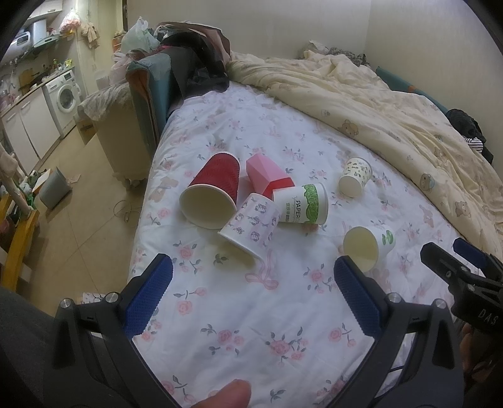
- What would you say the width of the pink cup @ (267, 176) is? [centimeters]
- 5.6 centimeters
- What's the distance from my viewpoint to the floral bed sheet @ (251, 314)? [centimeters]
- 21.7 centimeters
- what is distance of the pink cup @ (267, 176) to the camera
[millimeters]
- 308 millimeters
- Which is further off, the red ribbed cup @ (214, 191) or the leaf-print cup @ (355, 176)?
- The leaf-print cup
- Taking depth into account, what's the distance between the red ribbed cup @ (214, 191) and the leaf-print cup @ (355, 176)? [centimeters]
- 27.6 centimeters
